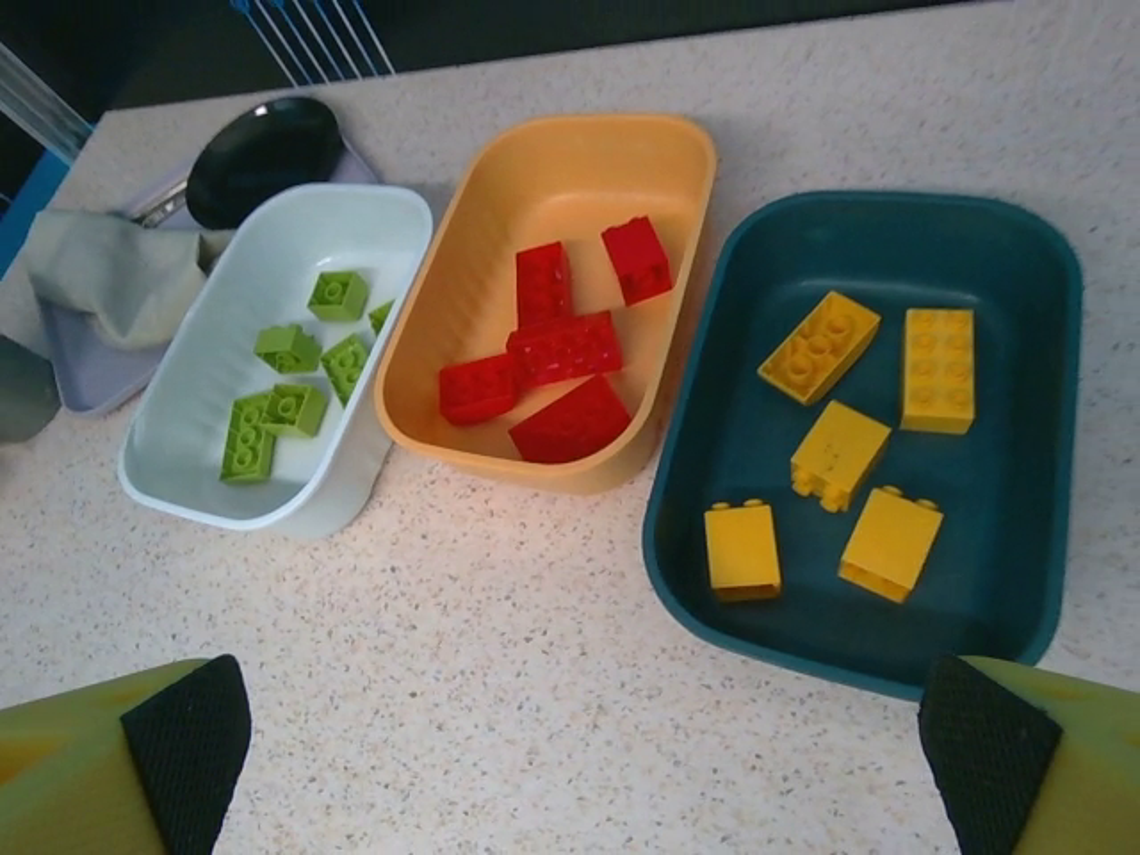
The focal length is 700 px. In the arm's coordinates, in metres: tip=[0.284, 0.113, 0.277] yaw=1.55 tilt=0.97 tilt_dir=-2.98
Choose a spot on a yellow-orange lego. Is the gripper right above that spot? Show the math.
Yellow-orange lego: at (832, 337)
Where the gripper would land: (734, 766)
Gap right in the picture ≈ 0.077 m
Gap up in the picture ≈ 0.208 m
Picture right, in the arm's axes = (cos(yaw), sin(yaw)) = (cos(1.55), sin(1.55)) = (0.021, 1.000)
Picture up, in the arm's axes = (-sin(yaw), cos(yaw)) = (-1.000, 0.021)
Move = gap right × picture right + gap up × picture up = 0.077 × (0.021, 1.000) + 0.208 × (-1.000, 0.021) = (-0.206, 0.081) m
Target = tip + move = (0.284, 0.113) + (-0.206, 0.081) = (0.078, 0.194) m
Length of the move = √((-0.206)² + 0.081²) = 0.221 m
Lined up (within 0.02 m)? 0.221 ≥ 0.02, so no
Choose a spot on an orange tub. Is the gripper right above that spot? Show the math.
Orange tub: at (563, 179)
Where the gripper would land: (734, 766)
Gap right in the picture ≈ -0.074 m
Gap up in the picture ≈ 0.371 m
Picture right, in the arm's axes = (cos(yaw), sin(yaw)) = (cos(1.55), sin(1.55)) = (0.021, 1.000)
Picture up, in the arm's axes = (-sin(yaw), cos(yaw)) = (-1.000, 0.021)
Move = gap right × picture right + gap up × picture up = -0.074 × (0.021, 1.000) + 0.371 × (-1.000, 0.021) = (-0.373, -0.066) m
Target = tip + move = (0.284, 0.113) + (-0.373, -0.066) = (-0.089, 0.047) m
Length of the move = √((-0.373)² + (-0.066)²) = 0.379 m
Lined up (within 0.02 m)? 0.379 ≥ 0.02, so no
